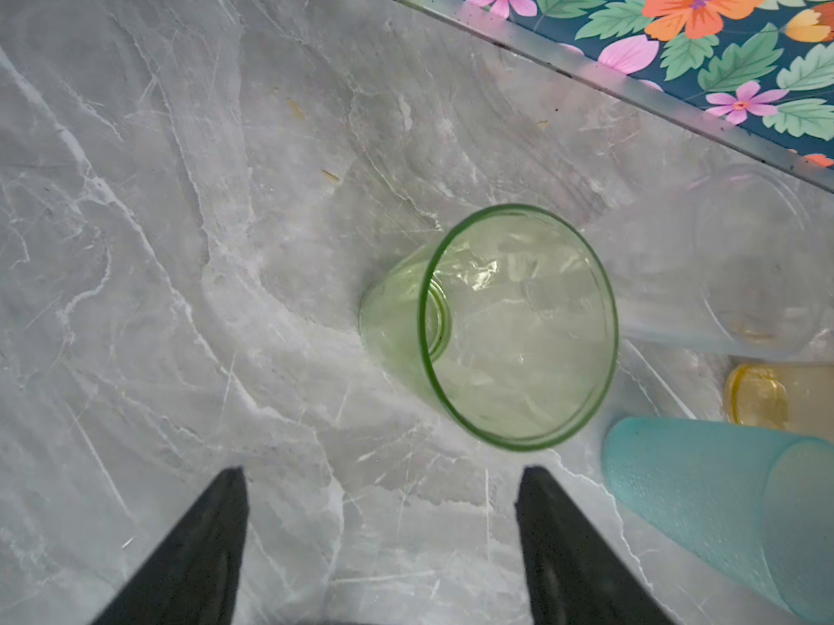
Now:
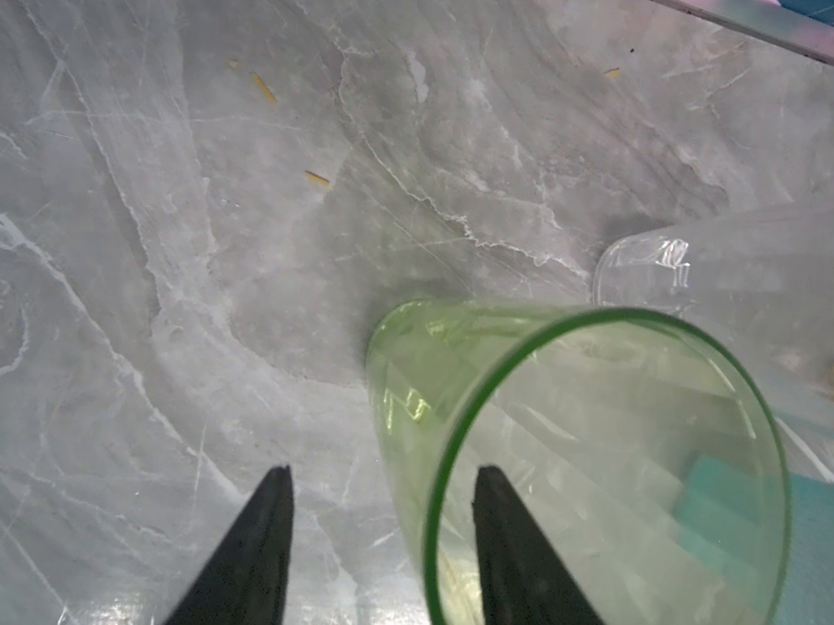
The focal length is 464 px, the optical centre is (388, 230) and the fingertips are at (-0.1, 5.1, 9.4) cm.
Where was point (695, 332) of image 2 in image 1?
[563, 226]
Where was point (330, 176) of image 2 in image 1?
[340, 175]
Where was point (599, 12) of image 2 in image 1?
[533, 82]
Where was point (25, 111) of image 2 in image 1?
[126, 108]
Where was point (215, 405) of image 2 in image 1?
[245, 336]
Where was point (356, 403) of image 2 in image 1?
[350, 345]
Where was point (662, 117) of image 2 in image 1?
[578, 158]
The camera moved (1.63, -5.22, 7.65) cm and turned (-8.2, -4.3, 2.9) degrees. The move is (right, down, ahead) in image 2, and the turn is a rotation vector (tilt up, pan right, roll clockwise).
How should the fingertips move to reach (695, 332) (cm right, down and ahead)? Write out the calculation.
Match in image 1: (563, 226)
Lens distortion: small
With the camera's turn undone = (563, 226) rotated by (8.2, 4.3, -2.9) degrees = (605, 148)
Disparity in y = 148 - 332 = -184 px
Pixels from centre = 148 - 230 = -82 px
Depth = (focal length * move down - pixels from centre * move ahead) / disparity = (464 * (-5.22) - (-82) * 7.65) / (-184) = (-2422.08 - (-627.3)) / (-184) = -1794.78 / (-184) = 9.8 cm
Right of the camera ~ 6.5 cm
Down from the camera ~ 2.0 cm
From the fingertips = (right, down, depth) - fingertips = (6.5, 2.0, 9.8) - (-0.1, 5.1, 9.4) = (6.6, -3.1, 0.4) cm
Between the fingers? no
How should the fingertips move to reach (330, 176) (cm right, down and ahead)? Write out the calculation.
Match in image 1: (340, 175)
Lens distortion: small
With the camera's turn undone = (340, 175) rotated by (8.2, 4.3, -2.9) degrees = (370, 108)
Disparity in y = 108 - 176 = -68 px
Pixels from centre = 108 - 230 = -122 px
Depth = (focal length * move down - pixels from centre * move ahead) / disparity = (464 * (-5.22) - (-122) * 7.65) / (-68) = (-2422.08 - (-933.3)) / (-68) = -1488.78 / (-68) = 21.9 cm
Right of the camera ~ -2.7 cm
Down from the camera ~ -2.4 cm
From the fingertips = (right, down, depth) - fingertips = (-2.7, -2.4, 21.9) - (-0.1, 5.1, 9.4) = (-2.6, -7.5, 12.5) cm
Between the fingers? no
